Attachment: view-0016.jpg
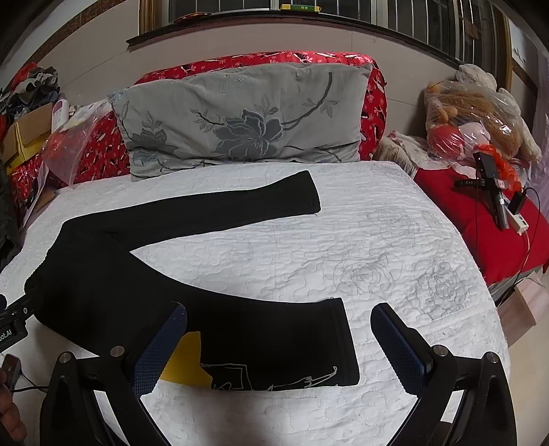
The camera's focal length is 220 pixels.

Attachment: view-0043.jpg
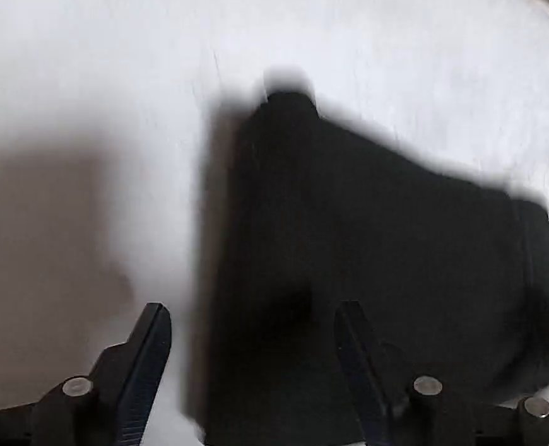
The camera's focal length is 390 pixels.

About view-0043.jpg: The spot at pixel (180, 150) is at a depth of 0.192 meters.
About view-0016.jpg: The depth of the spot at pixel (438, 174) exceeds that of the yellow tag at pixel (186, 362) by 0.380 meters.
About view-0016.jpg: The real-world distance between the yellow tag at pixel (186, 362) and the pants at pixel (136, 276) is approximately 0.139 meters.
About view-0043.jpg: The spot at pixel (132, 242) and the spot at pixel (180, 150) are 0.054 meters apart.
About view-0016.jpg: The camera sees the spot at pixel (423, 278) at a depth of 0.255 meters.
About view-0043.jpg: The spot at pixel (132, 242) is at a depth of 0.170 meters.
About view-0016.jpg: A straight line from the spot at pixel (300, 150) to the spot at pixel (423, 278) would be 0.404 meters long.
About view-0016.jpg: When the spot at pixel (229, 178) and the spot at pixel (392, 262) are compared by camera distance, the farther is the spot at pixel (229, 178).
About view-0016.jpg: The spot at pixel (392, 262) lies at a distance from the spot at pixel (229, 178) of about 0.357 meters.
